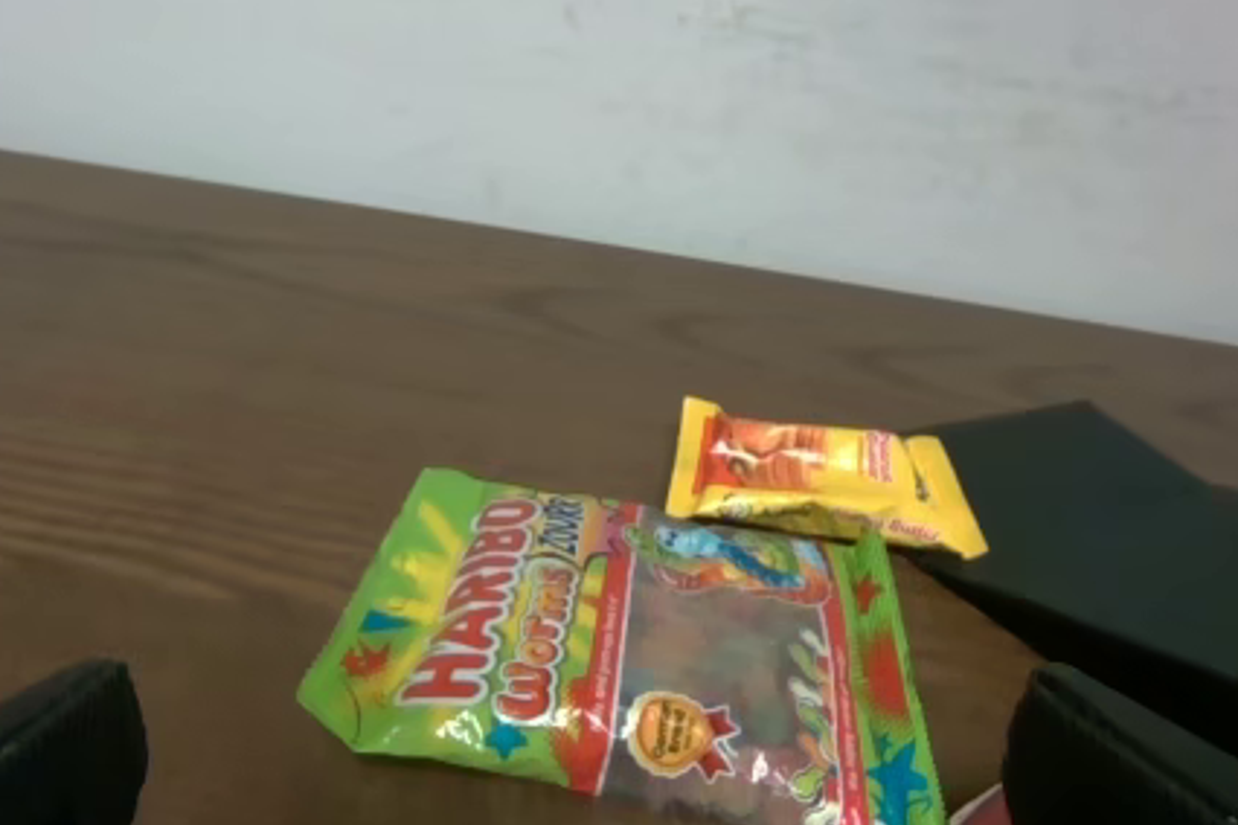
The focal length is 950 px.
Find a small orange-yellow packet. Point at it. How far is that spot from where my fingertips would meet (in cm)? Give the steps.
Where the fingertips would meet: pixel (558, 712), depth ~ 9.5 cm
Small orange-yellow packet: pixel (815, 480), depth ~ 37.8 cm
Ahead = object depth - fingertip depth = 37.8 - 9.5 = 28.3 cm
Right of the fingertips ~ 10.0 cm
Down from the fingertips ~ 0.7 cm
Distance = sqrt(ahead**2 + right**2 + down**2) = sqrt(28.3**2 + 10.0**2 + 0.7**2) = 30.0 cm
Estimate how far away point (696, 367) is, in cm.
49.5
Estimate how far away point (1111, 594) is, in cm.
34.6
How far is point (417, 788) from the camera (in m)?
0.267
